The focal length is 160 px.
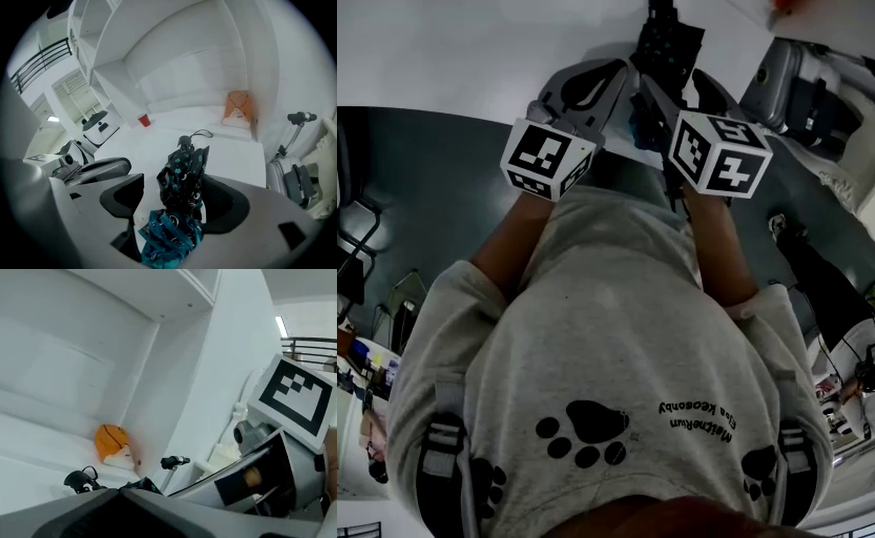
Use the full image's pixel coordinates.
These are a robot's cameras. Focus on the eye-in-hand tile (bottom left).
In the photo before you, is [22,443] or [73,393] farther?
[73,393]

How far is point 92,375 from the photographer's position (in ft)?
1.601

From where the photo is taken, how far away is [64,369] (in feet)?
1.378

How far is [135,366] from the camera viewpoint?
0.590 meters

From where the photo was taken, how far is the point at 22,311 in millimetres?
302

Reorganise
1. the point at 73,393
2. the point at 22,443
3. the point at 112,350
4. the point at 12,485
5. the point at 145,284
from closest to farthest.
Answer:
the point at 12,485
the point at 22,443
the point at 145,284
the point at 73,393
the point at 112,350

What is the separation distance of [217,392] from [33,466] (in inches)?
36.64

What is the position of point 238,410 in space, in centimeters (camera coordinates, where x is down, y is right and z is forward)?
(4.6, 49.0, 112.0)

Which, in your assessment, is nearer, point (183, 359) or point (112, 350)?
point (183, 359)

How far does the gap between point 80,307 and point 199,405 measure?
698 mm

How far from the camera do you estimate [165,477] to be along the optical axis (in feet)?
2.424

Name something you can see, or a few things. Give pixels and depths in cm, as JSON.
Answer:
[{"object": "orange bag", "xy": [113, 444], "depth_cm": 40.4}]

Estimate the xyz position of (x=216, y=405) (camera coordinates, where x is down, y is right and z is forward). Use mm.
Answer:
(11, 288, 969)

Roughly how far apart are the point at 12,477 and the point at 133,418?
414 millimetres

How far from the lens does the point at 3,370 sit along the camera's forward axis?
11.53 inches

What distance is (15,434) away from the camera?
25.7cm

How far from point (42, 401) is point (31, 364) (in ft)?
0.403

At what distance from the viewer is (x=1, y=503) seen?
0.105m
